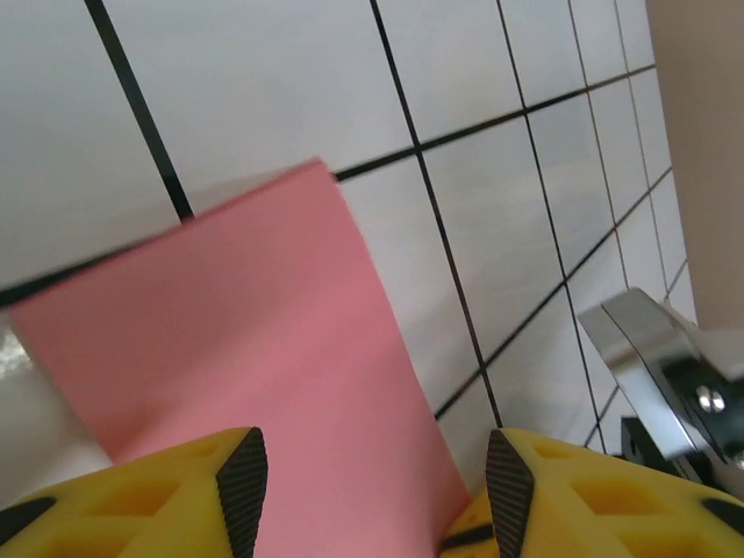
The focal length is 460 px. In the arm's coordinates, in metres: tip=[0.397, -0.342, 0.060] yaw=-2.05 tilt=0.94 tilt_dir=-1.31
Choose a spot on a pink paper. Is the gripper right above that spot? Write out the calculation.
Pink paper: pixel (247, 319)
Spot straight below the gripper: (253, 419)
Error right in the picture ≈ -0.003 m
Error up in the picture ≈ 0.028 m
Picture right, in the arm's axes = (cos(yaw), sin(yaw)) = (cos(-2.05), sin(-2.05)) = (-0.461, -0.887)
Picture up, in the arm's axes = (-sin(yaw), cos(yaw)) = (0.887, -0.461)
Move = error right × picture right + error up × picture up = -0.003 × (-0.461, -0.887) + 0.028 × (0.887, -0.461) = (0.026, -0.010) m
Target = tip + move = (0.397, -0.342) + (0.026, -0.010) = (0.423, -0.352) m
Length of the move = √(0.026² + (-0.010)²) = 0.028 m
Lined up (within 0.02 m)? 0.028 ≥ 0.02, so no
